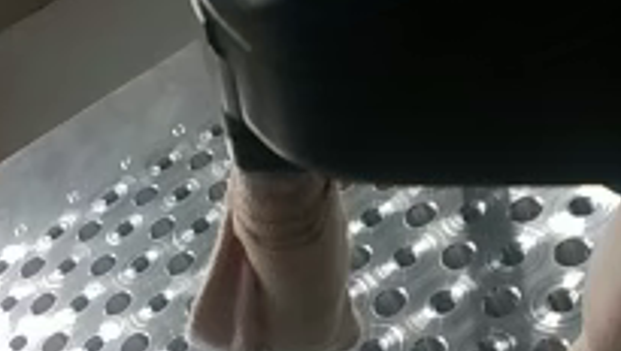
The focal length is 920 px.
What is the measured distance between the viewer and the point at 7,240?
31.1 centimetres

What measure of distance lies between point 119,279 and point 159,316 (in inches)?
0.99

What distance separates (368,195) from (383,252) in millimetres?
24

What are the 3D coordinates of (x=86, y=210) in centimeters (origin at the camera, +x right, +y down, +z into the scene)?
(-7.1, 1.2, 30.4)

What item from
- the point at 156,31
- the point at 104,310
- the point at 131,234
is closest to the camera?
the point at 104,310

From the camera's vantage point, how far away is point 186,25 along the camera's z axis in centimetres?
196.8

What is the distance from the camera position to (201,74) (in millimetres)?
335

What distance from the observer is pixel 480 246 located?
21.5cm

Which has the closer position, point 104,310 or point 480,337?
point 480,337

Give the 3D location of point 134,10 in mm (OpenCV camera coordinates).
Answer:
(-380, -358, 2141)

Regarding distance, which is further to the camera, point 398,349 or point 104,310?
point 104,310

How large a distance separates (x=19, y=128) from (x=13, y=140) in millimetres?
37

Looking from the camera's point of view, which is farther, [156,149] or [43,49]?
[43,49]

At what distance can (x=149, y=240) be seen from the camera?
0.28m

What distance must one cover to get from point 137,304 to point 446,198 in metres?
0.09

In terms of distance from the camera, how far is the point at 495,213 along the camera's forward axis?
8.72 inches

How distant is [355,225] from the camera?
0.24m

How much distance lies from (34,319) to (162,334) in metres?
0.05

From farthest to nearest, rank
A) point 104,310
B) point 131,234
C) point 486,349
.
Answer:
point 131,234, point 104,310, point 486,349

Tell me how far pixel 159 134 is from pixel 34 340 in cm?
8.4

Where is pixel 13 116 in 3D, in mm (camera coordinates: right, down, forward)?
(-598, -115, 1989)

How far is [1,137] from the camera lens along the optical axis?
1945mm

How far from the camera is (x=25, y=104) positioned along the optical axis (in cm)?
200.6
